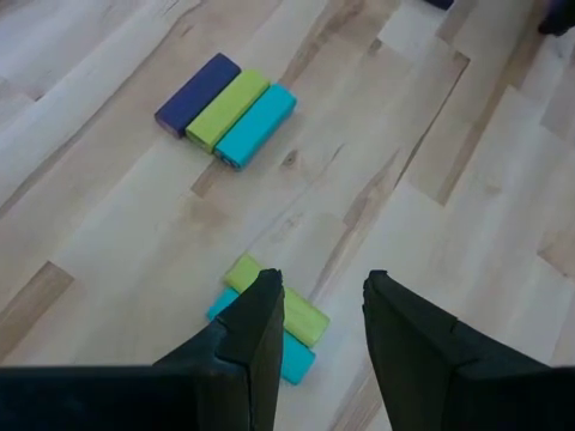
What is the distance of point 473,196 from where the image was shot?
13.01 inches

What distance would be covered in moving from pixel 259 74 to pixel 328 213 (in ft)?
0.41

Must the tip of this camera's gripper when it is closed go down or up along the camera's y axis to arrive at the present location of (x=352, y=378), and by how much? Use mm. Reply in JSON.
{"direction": "down", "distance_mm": 95}

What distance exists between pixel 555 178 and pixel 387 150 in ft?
0.53

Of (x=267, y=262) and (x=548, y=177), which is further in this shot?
(x=548, y=177)

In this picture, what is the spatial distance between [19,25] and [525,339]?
46.9cm

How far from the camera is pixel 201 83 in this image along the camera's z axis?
0.30 m

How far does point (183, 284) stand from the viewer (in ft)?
0.89

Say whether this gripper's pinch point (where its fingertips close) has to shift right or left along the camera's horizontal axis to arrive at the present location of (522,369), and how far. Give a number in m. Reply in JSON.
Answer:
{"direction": "right", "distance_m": 0.024}

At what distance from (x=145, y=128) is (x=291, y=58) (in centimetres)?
14.0

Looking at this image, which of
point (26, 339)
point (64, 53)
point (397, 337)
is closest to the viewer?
point (397, 337)

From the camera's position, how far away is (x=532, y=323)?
12.04 inches

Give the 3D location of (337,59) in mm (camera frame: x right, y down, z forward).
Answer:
(45, -140, 348)

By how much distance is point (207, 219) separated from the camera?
0.29 m

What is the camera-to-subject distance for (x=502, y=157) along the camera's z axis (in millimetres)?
347

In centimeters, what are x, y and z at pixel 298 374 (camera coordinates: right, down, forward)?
(0.7, 10.4, 25.3)

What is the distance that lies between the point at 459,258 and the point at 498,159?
4.12 inches

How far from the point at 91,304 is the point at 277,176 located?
0.524 feet

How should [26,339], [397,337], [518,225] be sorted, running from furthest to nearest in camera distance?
[518,225], [26,339], [397,337]

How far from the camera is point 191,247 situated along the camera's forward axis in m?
0.28

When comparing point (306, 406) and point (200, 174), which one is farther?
point (200, 174)

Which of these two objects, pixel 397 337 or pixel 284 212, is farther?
pixel 284 212

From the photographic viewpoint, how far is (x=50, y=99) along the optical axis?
0.29 meters

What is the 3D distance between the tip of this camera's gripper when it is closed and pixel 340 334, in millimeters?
184

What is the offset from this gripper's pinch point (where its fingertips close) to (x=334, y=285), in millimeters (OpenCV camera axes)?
(24, 32, 179)

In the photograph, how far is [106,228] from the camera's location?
273 mm

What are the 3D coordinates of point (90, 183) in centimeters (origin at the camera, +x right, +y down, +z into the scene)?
(-14.2, -2.3, 28.0)
